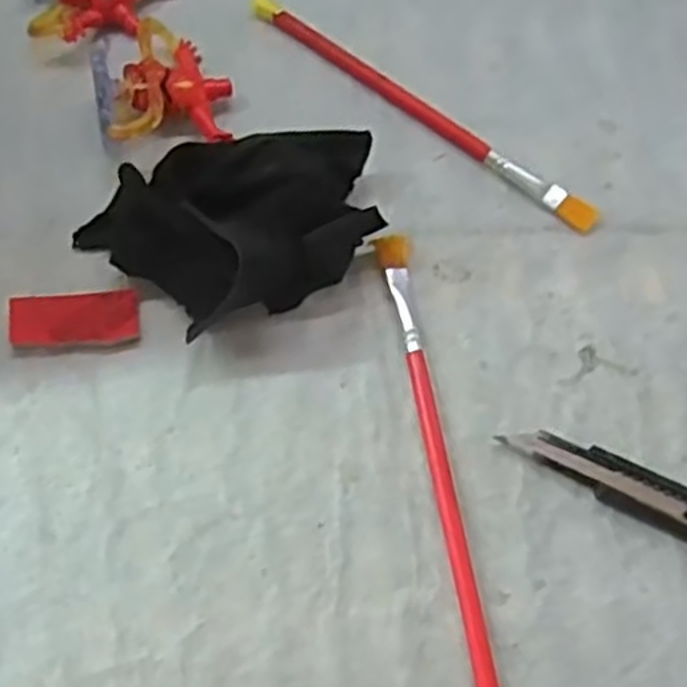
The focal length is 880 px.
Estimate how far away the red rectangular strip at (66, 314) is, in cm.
30.0
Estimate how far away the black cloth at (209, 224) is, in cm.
29.5
